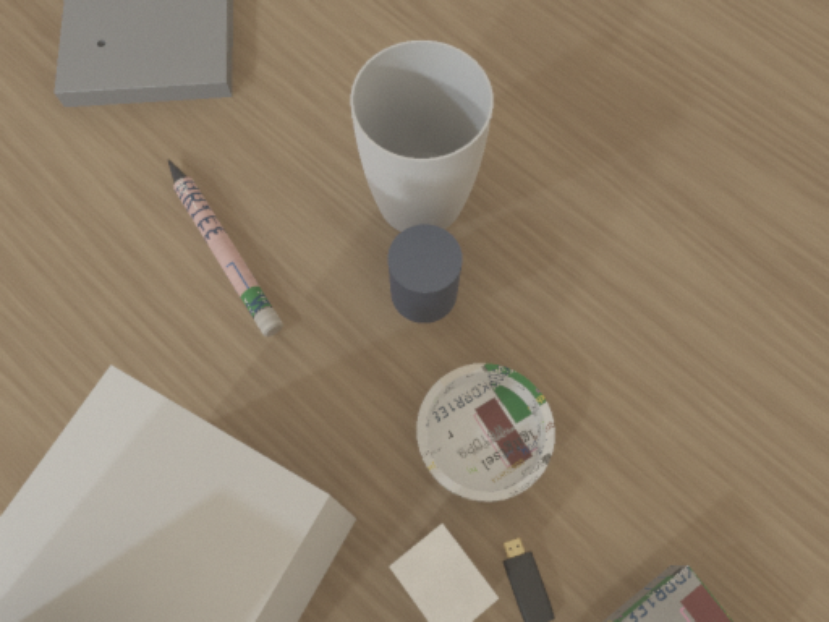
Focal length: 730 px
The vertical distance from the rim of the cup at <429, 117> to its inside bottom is 8 centimeters.
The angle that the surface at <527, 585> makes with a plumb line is 90 degrees.
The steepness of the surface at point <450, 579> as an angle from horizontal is 0 degrees.
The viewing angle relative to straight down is 20 degrees.
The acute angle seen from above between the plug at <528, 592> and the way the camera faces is 18 degrees.
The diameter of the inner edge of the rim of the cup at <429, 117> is 6 centimeters.
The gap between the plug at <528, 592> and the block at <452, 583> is 1 centimeter.
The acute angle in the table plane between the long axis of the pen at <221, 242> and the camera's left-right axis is 57 degrees.
